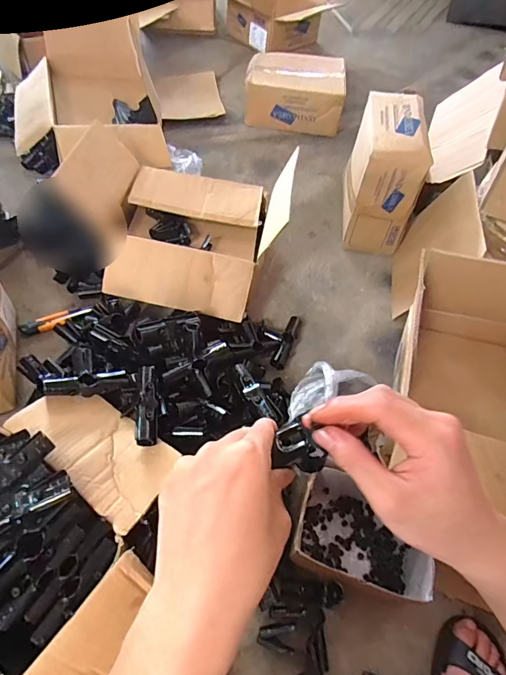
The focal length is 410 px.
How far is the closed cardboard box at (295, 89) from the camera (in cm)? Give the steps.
Edges: (245, 94), (346, 94)
True size ≈ 35.4 cm
Apparent size = 346 - 245 = 101 px
Distance from the camera = focal length * true size / apparent size = 410 * 35.4 / 101 = 143.7 cm
